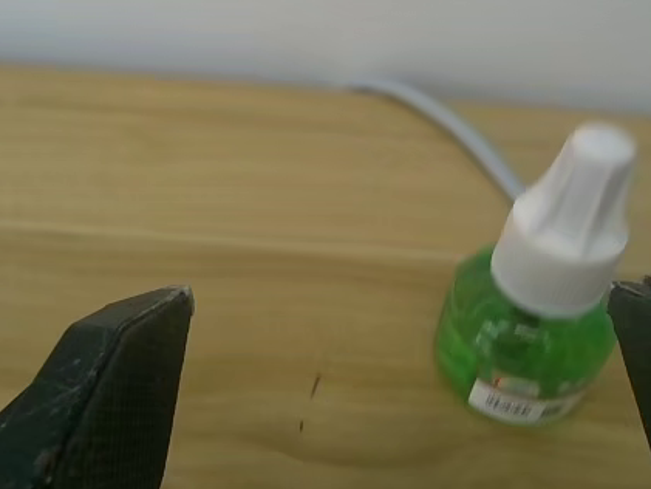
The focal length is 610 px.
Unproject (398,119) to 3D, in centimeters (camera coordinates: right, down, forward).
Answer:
(3.1, -5.5, 26.9)

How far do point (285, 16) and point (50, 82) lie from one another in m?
0.113

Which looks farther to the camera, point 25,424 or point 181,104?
point 181,104

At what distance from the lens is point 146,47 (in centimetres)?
29.0

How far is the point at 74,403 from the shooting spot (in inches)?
2.55

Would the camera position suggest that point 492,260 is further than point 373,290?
No

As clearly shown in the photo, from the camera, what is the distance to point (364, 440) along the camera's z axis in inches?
5.89

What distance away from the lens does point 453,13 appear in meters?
0.265

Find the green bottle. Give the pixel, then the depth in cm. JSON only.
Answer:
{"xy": [532, 322], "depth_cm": 13.8}

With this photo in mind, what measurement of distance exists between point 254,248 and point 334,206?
0.116 feet

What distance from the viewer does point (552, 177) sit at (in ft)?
0.402

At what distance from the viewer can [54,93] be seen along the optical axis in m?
0.281

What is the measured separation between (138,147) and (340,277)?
0.359ft

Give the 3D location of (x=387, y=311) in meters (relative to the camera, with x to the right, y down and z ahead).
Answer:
(0.018, 0.020, 0.182)

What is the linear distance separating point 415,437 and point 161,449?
0.082m

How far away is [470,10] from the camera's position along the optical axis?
263 mm

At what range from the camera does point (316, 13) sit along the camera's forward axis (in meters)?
0.271

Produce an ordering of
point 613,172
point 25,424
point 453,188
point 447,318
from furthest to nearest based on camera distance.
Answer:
1. point 453,188
2. point 447,318
3. point 613,172
4. point 25,424
